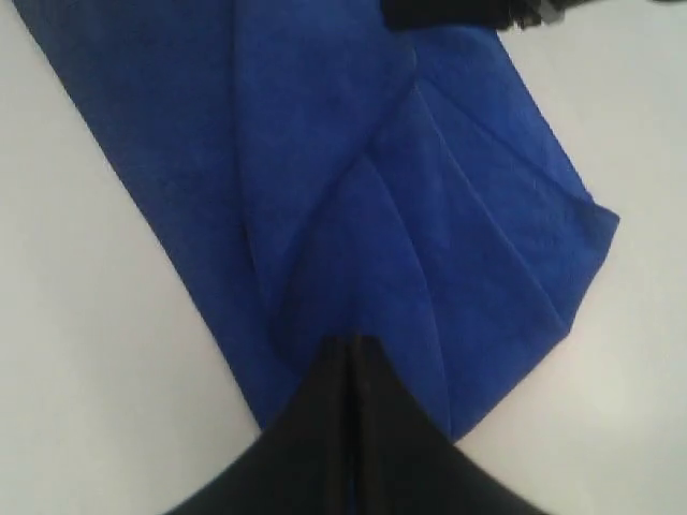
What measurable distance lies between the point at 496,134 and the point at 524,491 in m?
0.219

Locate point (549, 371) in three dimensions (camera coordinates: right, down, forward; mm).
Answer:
(128, 85, 329)

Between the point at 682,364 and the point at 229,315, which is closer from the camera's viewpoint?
the point at 229,315

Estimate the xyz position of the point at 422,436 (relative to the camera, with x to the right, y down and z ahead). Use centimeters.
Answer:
(1.2, 3.0, 7.7)

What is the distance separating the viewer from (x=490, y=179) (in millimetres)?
340

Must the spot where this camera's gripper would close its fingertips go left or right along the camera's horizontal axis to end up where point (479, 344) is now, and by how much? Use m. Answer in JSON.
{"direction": "right", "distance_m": 0.074}

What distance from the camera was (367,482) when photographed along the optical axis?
68 mm

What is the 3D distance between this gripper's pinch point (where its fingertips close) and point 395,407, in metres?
0.035

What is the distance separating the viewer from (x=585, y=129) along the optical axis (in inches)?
16.56

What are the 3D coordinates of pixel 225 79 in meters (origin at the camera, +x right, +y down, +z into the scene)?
(-0.060, -0.081, 0.278)

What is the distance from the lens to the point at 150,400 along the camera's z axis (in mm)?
230

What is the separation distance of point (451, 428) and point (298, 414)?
8.16 inches

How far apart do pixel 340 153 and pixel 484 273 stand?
109 mm

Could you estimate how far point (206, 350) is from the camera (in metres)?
0.247

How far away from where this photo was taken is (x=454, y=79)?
0.353 meters

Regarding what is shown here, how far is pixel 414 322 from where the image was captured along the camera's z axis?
274 mm

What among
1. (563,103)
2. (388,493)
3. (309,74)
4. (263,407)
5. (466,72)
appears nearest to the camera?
(388,493)

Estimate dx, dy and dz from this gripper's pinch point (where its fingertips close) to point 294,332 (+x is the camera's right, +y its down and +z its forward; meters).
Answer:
(-0.024, 0.015, 0.131)

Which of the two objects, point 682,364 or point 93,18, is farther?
point 682,364

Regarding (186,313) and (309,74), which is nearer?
(186,313)

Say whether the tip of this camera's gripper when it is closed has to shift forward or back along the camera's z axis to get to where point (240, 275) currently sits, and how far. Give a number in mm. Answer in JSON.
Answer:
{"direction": "forward", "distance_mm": 130}

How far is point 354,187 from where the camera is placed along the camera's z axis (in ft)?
0.935

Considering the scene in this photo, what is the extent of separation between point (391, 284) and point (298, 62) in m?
0.132

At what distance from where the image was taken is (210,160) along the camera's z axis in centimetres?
26.2

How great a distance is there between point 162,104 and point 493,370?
0.224 meters

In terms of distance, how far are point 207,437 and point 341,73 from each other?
20.3 cm

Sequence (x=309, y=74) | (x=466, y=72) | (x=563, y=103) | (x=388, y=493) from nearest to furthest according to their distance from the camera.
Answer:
(x=388, y=493) < (x=309, y=74) < (x=466, y=72) < (x=563, y=103)
